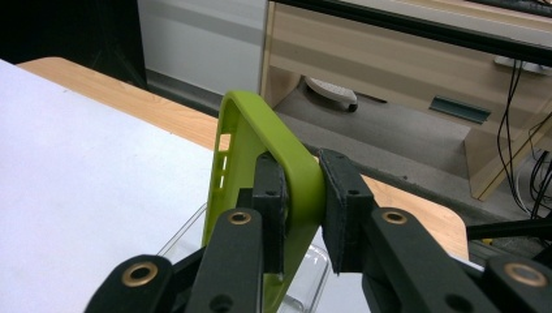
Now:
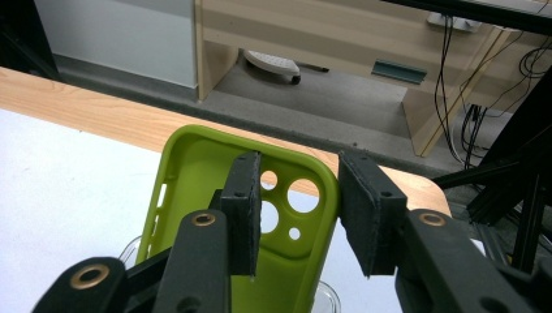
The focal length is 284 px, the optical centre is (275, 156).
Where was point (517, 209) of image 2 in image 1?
out of view
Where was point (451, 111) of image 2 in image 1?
[516, 155]
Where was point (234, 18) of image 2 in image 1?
[300, 48]
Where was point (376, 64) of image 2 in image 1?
[435, 100]
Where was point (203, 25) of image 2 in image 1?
[271, 52]
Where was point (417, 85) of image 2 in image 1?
[478, 124]
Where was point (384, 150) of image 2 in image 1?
[437, 187]
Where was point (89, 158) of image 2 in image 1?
[175, 153]
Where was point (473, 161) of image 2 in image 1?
[541, 212]
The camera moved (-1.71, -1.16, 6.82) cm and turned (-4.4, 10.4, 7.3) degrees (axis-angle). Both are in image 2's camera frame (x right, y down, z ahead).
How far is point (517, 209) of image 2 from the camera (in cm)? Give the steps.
In image 1: out of view, so can't triangulate
Estimated depth ≈ 114.7 cm
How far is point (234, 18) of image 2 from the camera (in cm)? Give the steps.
In image 1: (300, 48)
Lens distortion: small
With the camera's turn undone = (300, 48) rotated by (4.4, -10.4, -7.3) degrees = (232, 23)
Disparity in y = 23 − 18 = 5 px, too small to triangulate
Estimated depth ≈ 120.8 cm
